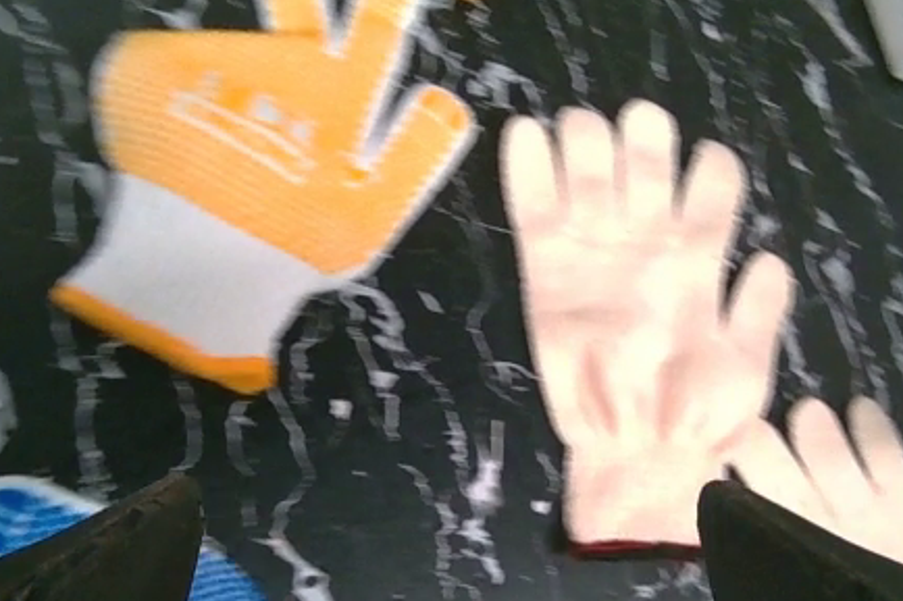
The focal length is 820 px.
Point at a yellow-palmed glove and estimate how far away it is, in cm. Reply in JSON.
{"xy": [267, 184], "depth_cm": 30.3}
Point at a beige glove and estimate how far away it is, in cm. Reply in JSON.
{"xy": [656, 367], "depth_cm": 36.0}
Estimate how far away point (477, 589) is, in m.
0.318
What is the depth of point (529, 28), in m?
0.387
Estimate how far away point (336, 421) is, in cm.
31.4
